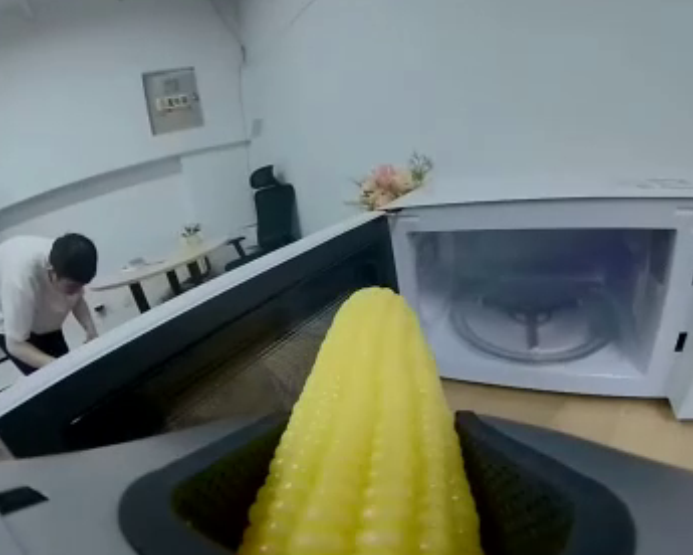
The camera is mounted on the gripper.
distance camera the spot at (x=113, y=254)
About 2297 millimetres.
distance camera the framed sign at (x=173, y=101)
About 2310 millimetres.
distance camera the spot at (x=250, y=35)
About 2185 millimetres.
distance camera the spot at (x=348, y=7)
About 1296 millimetres.
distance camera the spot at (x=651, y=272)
About 242 millimetres.
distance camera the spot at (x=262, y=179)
About 2713 millimetres.
